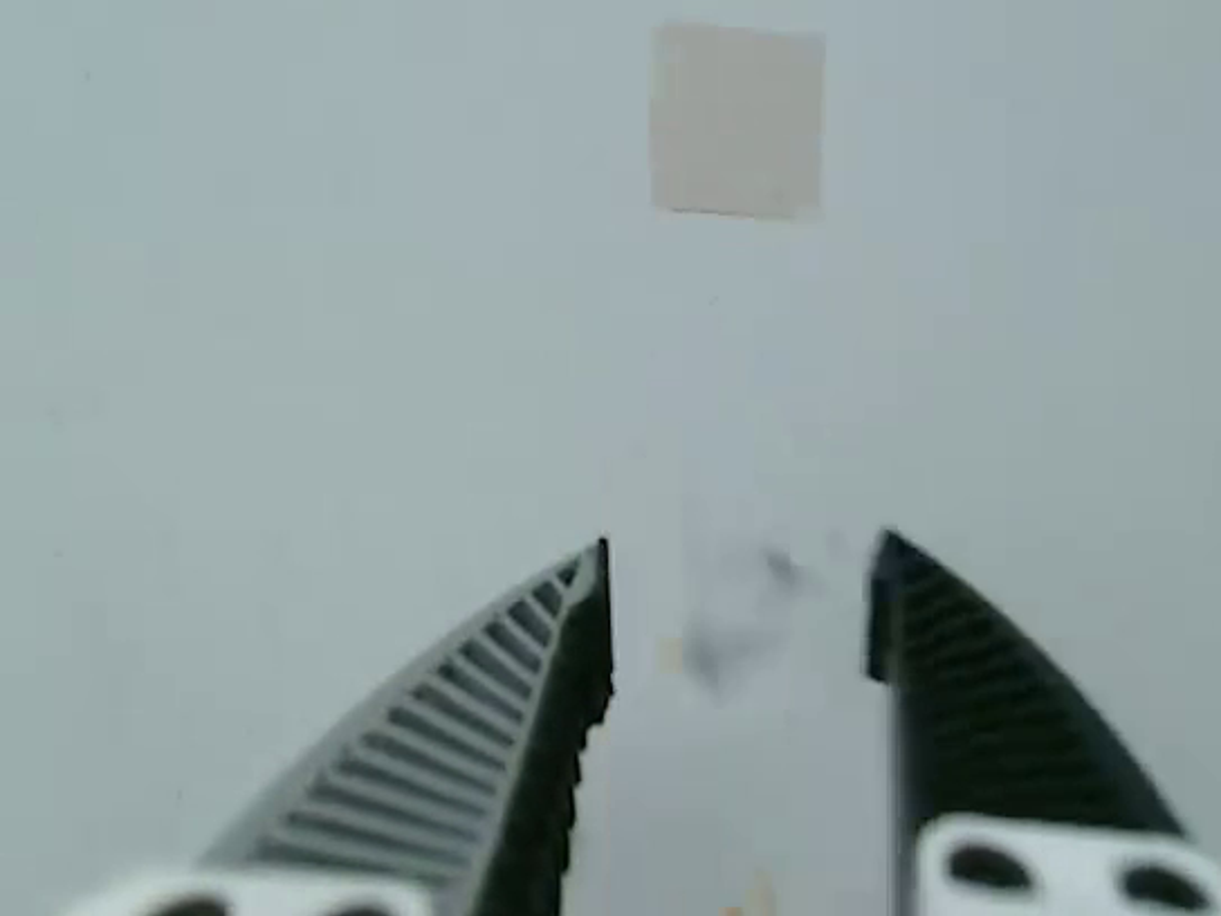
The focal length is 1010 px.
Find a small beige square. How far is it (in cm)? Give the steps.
Location: (737, 120)
Endpoints: (731, 215), (740, 27)
Size in the image = √((740 − 731)² + (215 − 27)²) = 188 px
Real size ≈ 5.5 cm
Distance = focal length × real size ÷ size in the image = 1010 × 5.5 ÷ 188 = 29.5 cm
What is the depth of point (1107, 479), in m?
0.360
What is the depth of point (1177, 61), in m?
0.342
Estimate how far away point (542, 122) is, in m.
0.286
